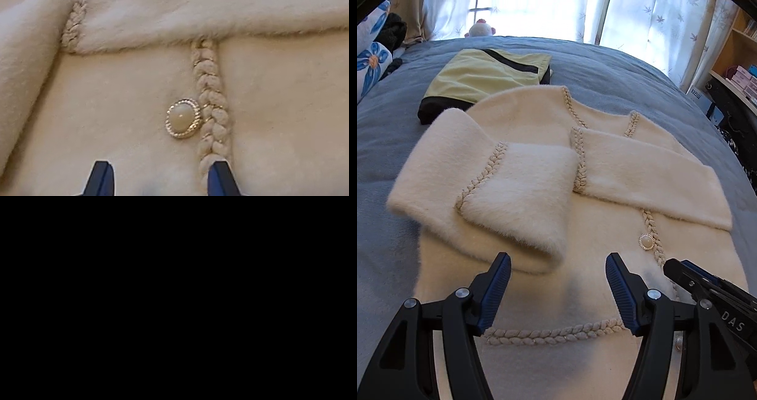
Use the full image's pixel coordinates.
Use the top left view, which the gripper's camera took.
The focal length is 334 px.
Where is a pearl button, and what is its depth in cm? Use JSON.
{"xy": [182, 117], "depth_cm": 17.2}
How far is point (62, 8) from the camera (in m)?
0.249
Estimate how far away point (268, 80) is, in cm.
16.5
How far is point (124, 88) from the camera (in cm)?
20.0
